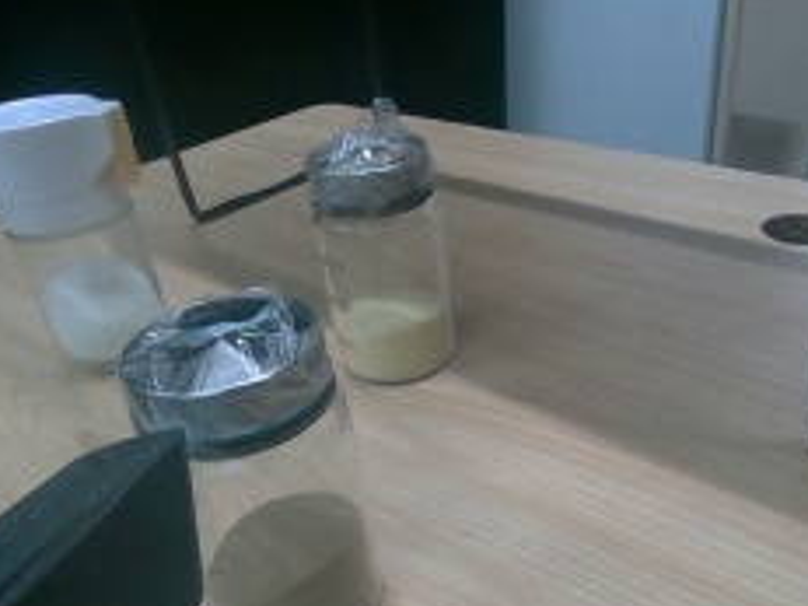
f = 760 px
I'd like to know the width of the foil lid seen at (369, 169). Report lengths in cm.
5.4cm
